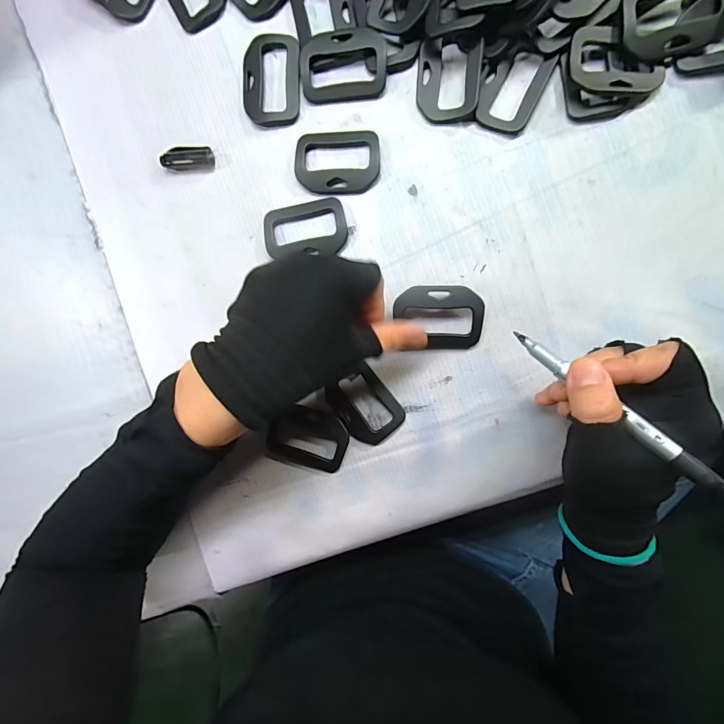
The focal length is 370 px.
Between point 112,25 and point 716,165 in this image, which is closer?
point 716,165

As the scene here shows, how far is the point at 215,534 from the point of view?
297 millimetres

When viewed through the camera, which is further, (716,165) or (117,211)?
(117,211)

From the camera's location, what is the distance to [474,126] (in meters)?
0.257

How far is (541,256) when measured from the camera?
0.253 m

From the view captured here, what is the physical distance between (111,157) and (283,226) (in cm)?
15.3

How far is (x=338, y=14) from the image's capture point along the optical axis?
0.862 ft

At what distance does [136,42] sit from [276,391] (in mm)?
309

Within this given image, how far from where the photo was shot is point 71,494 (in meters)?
0.230

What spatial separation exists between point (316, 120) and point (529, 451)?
0.283 metres

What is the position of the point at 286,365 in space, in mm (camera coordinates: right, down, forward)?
(-37, 2, 182)

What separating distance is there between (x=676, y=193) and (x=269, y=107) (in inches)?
11.21

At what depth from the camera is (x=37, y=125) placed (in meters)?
0.299

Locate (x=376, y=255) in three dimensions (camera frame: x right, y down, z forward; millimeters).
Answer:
(10, -77, 269)

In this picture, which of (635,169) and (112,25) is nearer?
(635,169)

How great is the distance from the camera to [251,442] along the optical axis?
283 mm

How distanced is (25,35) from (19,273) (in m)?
0.189

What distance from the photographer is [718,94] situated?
234 millimetres

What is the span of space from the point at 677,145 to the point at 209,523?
16.67 inches

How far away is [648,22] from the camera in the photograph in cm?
23.8

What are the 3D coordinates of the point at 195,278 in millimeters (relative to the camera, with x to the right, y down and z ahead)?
(-130, -65, 290)
